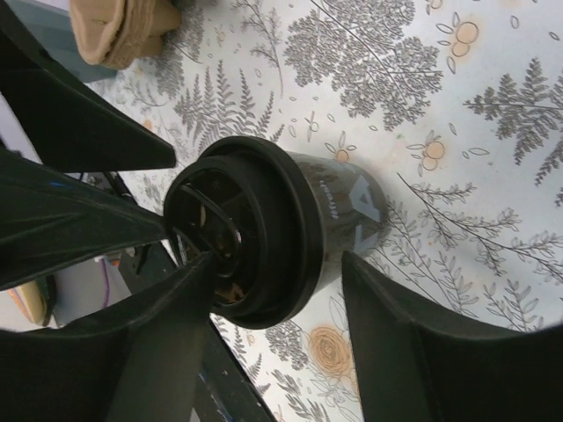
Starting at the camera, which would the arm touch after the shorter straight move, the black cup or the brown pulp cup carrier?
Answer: The black cup
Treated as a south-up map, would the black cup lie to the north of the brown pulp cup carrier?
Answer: Yes
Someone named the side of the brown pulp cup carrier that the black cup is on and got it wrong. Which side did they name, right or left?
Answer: Left
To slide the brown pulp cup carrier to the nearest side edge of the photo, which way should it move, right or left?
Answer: Left
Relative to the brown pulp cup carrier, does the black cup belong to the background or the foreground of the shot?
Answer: The foreground
